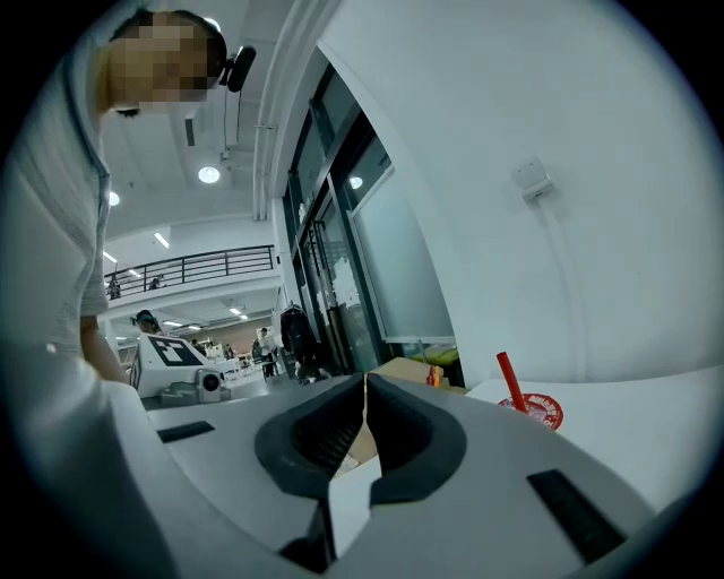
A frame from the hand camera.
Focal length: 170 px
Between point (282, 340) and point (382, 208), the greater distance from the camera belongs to point (282, 340).
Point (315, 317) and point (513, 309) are 2.83 m apart.
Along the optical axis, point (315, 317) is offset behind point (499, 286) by 2.47 m.
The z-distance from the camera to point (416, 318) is 1.14 m.
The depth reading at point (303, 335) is 2.59 m.
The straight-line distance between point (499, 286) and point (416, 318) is 0.75 m.
